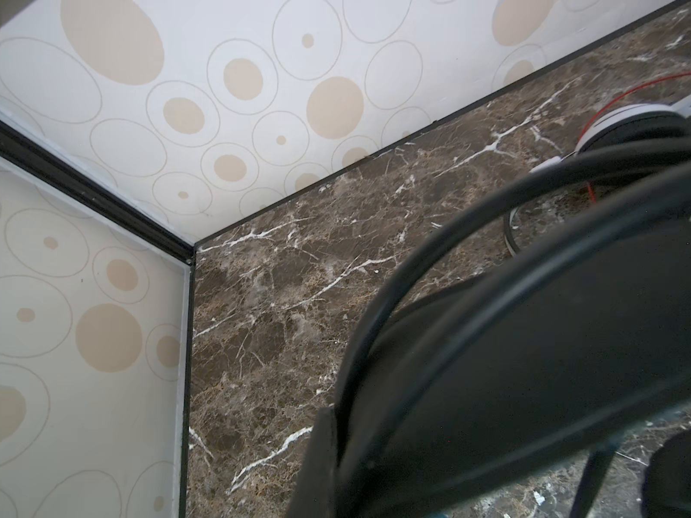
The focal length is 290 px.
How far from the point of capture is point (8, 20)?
1.085 ft

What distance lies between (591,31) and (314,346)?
69.8 centimetres

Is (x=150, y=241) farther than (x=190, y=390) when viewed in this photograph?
Yes

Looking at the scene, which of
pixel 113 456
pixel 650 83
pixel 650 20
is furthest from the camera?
pixel 650 20

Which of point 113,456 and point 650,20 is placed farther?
point 650,20

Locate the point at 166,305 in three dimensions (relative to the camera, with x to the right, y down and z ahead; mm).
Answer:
(-365, 88, 589)

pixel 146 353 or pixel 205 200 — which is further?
pixel 205 200

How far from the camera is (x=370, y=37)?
1.454ft

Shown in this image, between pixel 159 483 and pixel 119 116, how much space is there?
0.532 m

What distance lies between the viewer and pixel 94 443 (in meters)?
0.393

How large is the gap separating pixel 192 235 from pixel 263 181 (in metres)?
0.211

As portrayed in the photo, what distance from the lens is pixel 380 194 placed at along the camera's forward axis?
0.524 meters

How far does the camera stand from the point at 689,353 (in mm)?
50

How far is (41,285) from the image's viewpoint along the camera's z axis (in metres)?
0.402

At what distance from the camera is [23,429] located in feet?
1.097

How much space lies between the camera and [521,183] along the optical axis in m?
0.070

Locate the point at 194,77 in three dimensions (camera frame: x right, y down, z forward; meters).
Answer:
(-0.223, -0.250, 0.424)

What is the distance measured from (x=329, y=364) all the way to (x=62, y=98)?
513mm

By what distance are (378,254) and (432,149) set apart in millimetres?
212

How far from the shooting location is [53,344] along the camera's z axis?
1.282 feet

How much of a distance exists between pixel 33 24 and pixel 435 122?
0.591m

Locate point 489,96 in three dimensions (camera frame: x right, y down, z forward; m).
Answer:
(0.268, -0.283, 0.543)

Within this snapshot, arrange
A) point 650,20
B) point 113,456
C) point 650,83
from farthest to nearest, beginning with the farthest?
point 650,20, point 650,83, point 113,456
